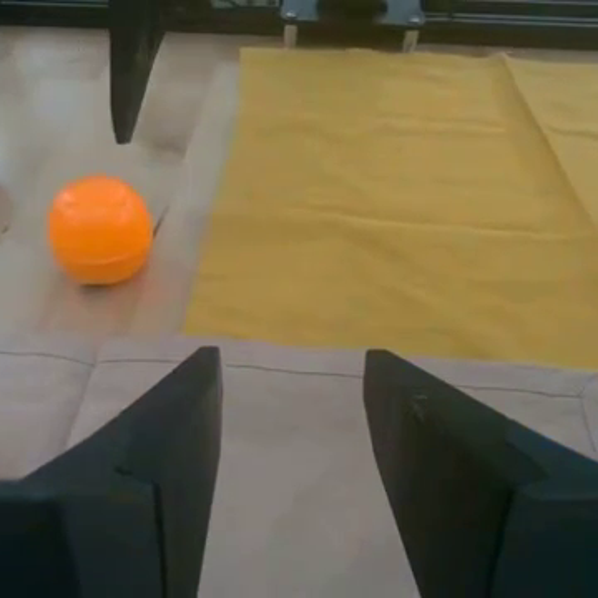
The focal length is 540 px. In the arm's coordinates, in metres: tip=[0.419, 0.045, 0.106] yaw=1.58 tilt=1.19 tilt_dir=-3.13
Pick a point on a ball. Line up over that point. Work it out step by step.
Ball: at (100, 233)
Going straight down, the gripper lands at: (267, 590)
Offset right in the picture: about -0.077 m
Offset up in the picture: about 0.143 m
Picture right, in the arm's axes = (cos(yaw), sin(yaw)) = (cos(1.58), sin(1.58)) = (-0.009, 1.000)
Picture up, in the arm's axes = (-sin(yaw), cos(yaw)) = (-1.000, -0.009)
Move = offset right * picture right + offset up * picture up = -0.077 * (-0.009, 1.000) + 0.143 * (-1.000, -0.009) = (-0.142, -0.078) m
New position = tip + move = (0.419, 0.045) + (-0.142, -0.078) = (0.277, -0.033) m
Distance to move = sqrt((-0.142)^2 + (-0.078)^2) = 0.162 m
Lined up before the move (within 0.02 m)? 0.162 >= 0.02, so no
